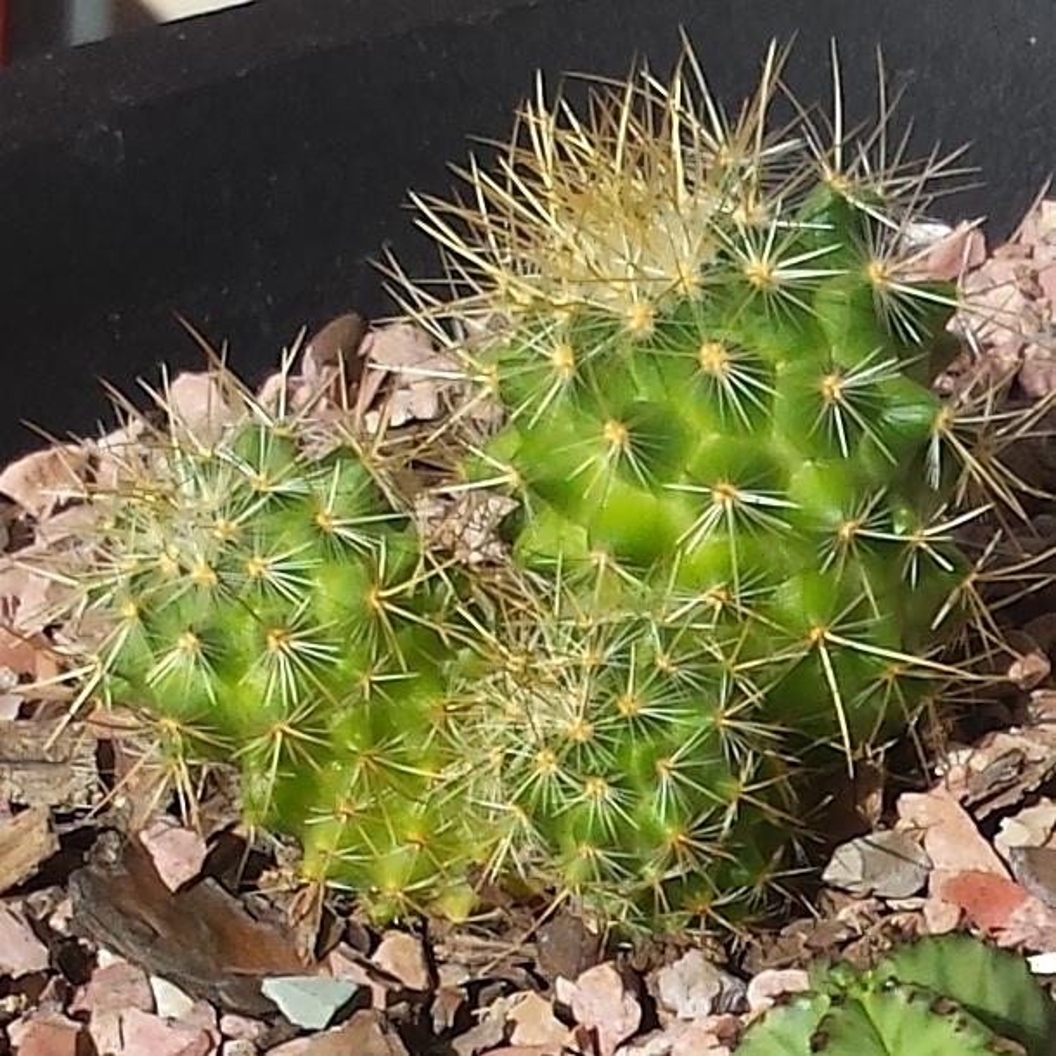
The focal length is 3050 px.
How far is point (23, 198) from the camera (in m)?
0.339
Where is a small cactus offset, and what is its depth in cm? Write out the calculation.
Pixel: (284, 641)
Endpoints: (165, 402), (450, 911)
Size in the image = √((450 − 165)² + (911 − 402)²) = 583 px
Real size ≈ 5.3 cm
Depth = focal length × real size ÷ size in the image = 3050 × 5.3 ÷ 583 = 27.7 cm
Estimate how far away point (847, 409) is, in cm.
26.1
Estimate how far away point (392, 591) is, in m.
0.274
